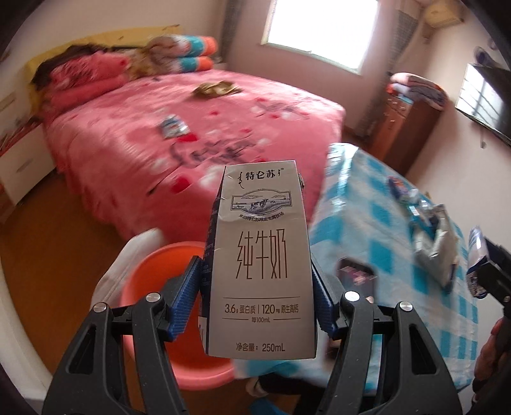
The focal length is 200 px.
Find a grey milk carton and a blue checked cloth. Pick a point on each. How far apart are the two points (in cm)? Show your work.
Grey milk carton: pixel (260, 255), depth ≈ 10.2 cm
Blue checked cloth: pixel (376, 203), depth ≈ 35.1 cm
Gap across the image ≈ 25.8 cm
Depth gap = 35.1 - 10.2 = 24.9 cm
Distance = √(gap across the image² + depth gap²) = √(25.8² + 24.9²) = 35.9 cm
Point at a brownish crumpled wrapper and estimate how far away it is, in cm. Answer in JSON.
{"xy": [217, 88], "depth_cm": 95.8}
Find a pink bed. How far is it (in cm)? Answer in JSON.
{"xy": [191, 128], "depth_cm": 65.0}
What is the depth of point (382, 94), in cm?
179.3
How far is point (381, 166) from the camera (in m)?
0.491
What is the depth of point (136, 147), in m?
0.515
